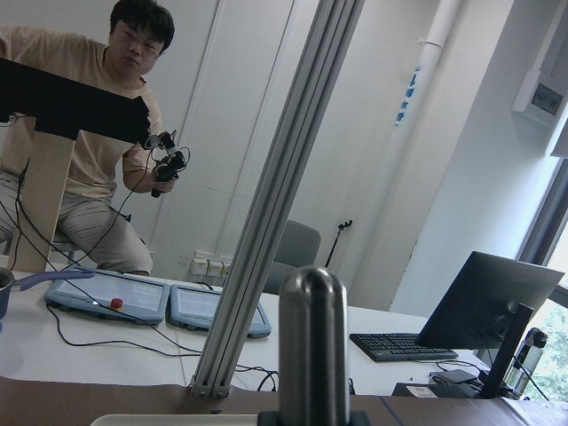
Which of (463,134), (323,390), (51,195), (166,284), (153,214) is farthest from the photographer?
(153,214)

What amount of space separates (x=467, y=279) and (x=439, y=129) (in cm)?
158.6

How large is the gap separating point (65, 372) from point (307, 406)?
88.7 cm

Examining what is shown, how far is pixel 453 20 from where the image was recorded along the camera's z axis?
8.160 feet

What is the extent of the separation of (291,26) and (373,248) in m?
1.52

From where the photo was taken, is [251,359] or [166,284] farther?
[166,284]

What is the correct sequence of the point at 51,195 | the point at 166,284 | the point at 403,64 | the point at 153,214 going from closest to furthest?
the point at 51,195 < the point at 166,284 < the point at 153,214 < the point at 403,64

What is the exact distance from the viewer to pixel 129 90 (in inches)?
61.63

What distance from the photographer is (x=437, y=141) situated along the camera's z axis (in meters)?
2.48

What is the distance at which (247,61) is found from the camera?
249.9 cm

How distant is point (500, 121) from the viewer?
243.3 cm

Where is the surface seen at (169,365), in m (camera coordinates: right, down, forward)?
(-0.269, 0.350, 0.963)

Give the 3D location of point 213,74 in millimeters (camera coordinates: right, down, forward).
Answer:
(-422, -835, 2455)

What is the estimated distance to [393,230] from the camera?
267.5cm

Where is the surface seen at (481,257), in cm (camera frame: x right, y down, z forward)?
(52.9, 11.4, 110.8)

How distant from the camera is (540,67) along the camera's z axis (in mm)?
2349

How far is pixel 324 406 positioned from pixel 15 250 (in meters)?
1.23

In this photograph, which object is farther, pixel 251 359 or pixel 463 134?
pixel 463 134

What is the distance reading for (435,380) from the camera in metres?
1.27

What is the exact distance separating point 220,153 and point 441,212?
1410 mm

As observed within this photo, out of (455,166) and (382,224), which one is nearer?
(455,166)

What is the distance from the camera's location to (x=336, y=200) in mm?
3035

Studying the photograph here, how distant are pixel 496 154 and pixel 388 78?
88.9 centimetres
